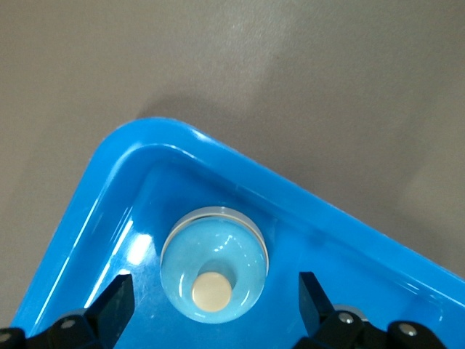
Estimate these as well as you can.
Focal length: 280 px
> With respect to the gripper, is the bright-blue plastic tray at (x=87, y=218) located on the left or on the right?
left
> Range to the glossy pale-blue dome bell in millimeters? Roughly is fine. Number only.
141
